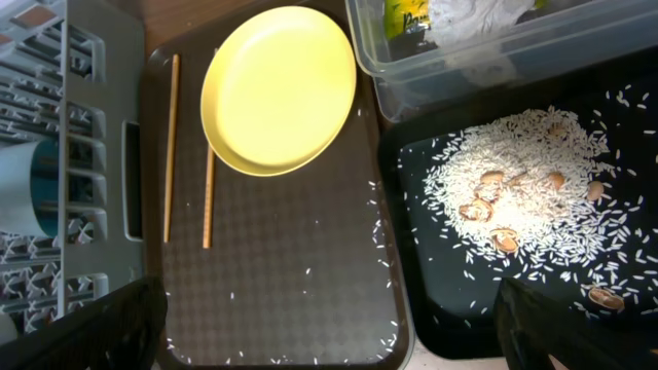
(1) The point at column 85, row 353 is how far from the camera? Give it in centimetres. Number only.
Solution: 6.6
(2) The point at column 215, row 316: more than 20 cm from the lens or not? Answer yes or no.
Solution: yes
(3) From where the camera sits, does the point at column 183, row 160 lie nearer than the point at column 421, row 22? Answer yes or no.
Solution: no
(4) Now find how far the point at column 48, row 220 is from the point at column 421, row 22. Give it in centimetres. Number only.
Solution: 44.4
